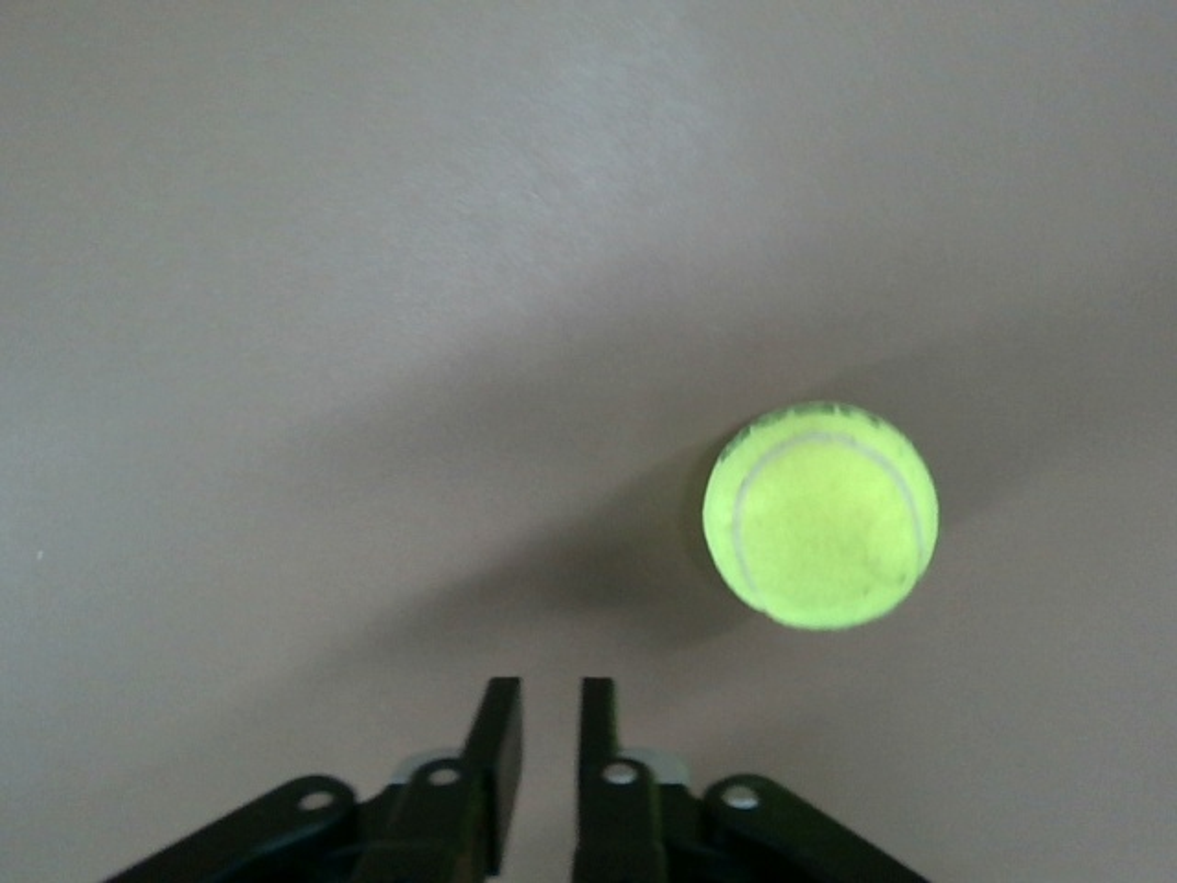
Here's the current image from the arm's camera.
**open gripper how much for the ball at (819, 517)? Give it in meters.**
0.063 meters

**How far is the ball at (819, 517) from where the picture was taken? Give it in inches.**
7.2 inches

